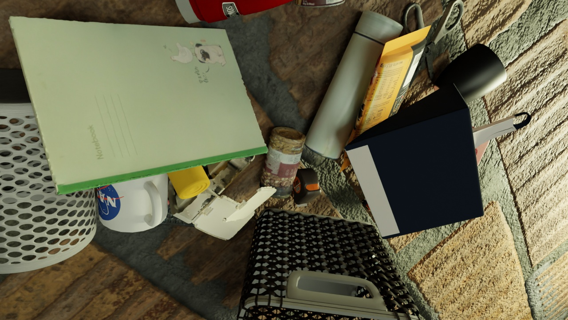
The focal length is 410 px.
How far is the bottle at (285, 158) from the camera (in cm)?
66.3
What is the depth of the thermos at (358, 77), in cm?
64.5
